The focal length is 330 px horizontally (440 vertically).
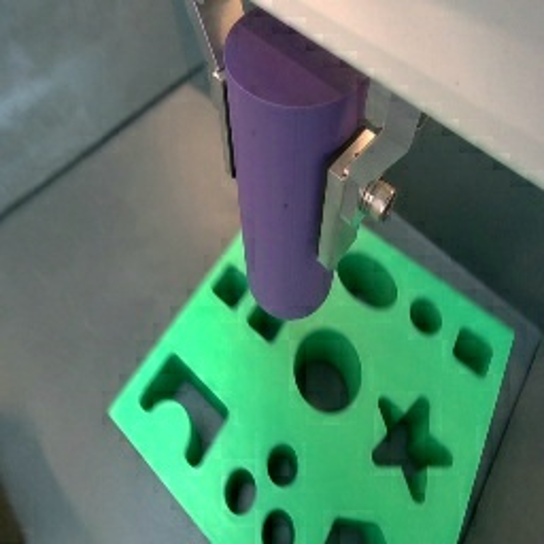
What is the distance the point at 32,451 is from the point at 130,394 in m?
0.113

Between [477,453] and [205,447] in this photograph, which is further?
[205,447]

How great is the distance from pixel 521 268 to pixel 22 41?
582 mm

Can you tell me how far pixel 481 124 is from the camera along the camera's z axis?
65 millimetres

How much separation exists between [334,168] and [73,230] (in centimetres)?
37.6

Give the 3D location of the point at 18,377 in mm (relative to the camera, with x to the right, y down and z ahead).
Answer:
(-237, 76, 314)

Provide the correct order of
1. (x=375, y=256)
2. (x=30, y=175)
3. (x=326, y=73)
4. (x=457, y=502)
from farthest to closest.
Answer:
(x=30, y=175) → (x=375, y=256) → (x=457, y=502) → (x=326, y=73)

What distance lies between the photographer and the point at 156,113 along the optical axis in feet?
1.556

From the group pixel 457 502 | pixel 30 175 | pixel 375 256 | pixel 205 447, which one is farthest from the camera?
pixel 30 175

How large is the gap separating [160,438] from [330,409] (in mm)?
143

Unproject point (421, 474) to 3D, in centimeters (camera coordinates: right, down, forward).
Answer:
(11.1, 10.9, 23.4)

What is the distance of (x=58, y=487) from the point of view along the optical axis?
0.896 feet

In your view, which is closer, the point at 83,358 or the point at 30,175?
the point at 83,358

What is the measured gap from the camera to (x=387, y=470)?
228 millimetres

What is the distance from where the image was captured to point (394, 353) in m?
0.264

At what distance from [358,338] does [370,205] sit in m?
0.176

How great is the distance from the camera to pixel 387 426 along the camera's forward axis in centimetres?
26.8

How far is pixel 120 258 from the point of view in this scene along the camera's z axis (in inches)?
14.57

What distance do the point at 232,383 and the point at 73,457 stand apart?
15.3 cm

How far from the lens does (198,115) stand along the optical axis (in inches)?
18.51

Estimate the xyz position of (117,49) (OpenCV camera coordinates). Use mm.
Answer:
(-205, -231, 455)

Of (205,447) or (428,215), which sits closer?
(205,447)

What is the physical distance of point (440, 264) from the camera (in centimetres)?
35.6
